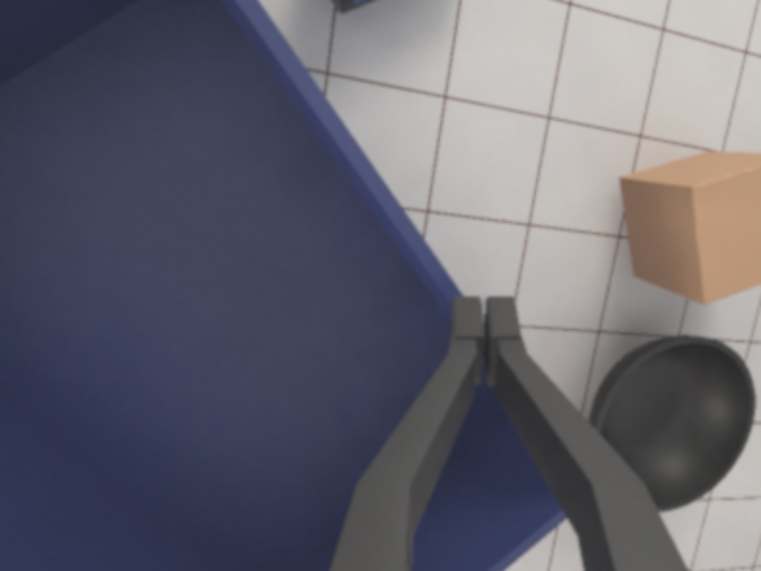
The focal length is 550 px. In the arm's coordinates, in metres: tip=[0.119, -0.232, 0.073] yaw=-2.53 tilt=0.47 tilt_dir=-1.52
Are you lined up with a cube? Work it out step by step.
Cube: pixel (713, 223)
Where the gripper would land: (466, 306)
Offset right in the image ≈ 0.102 m
Offset up in the image ≈ 0.016 m
Image right, in the arm's axes = (cos(yaw), sin(yaw)) = (cos(-2.53), sin(-2.53)) = (-0.819, -0.574)
Image up, in the arm's axes = (-sin(yaw), cos(yaw)) = (0.574, -0.819)
Move = offset right × image right + offset up × image up = 0.102 × (-0.819, -0.574) + 0.016 × (0.574, -0.819) = (-0.074, -0.072) m
Goal = tip + move = (0.119, -0.232) + (-0.074, -0.072) = (0.045, -0.304) m
Length of the move = √((-0.074)² + (-0.072)²) = 0.103 m
Lined up (within 0.02 m)? 0.103 ≥ 0.02, so no
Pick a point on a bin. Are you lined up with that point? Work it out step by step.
Bin: pixel (129, 293)
Where the gripper would land: (466, 306)
Offset right in the image ≈ -0.099 m
Offset up in the image ≈ -0.009 m (measured parallel to the ground, though from here the point appears above the landing spot)
Image right, in the arm's axes = (cos(yaw), sin(yaw)) = (cos(-2.53), sin(-2.53)) = (-0.819, -0.574)
Image up, in the arm's axes = (-sin(yaw), cos(yaw)) = (0.574, -0.819)
Move = offset right × image right + offset up × image up = -0.099 × (-0.819, -0.574) + (-0.009) × (0.574, -0.819) = (0.076, 0.064) m
Goal = tip + move = (0.119, -0.232) + (0.076, 0.064) = (0.195, -0.168) m
Length of the move = √(0.076² + 0.064²) = 0.099 m
Lined up (within 0.02 m)? 0.099 ≥ 0.02, so no
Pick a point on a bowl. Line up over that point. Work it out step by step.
Bowl: pixel (677, 416)
Where the gripper would land: (466, 306)
Offset right in the image ≈ 0.131 m
Offset up in the image ≈ -0.086 m
Image right, in the arm's axes = (cos(yaw), sin(yaw)) = (cos(-2.53), sin(-2.53)) = (-0.819, -0.574)
Image up, in the arm's axes = (-sin(yaw), cos(yaw)) = (0.574, -0.819)
Move = offset right × image right + offset up × image up = 0.131 × (-0.819, -0.574) + (-0.086) × (0.574, -0.819) = (-0.157, -0.005) m
Goal = tip + move = (0.119, -0.232) + (-0.157, -0.005) = (-0.038, -0.237) m
Length of the move = √((-0.157)² + (-0.005)²) = 0.157 m
Lined up already (within 0.02 m)? 0.157 ≥ 0.02, so no
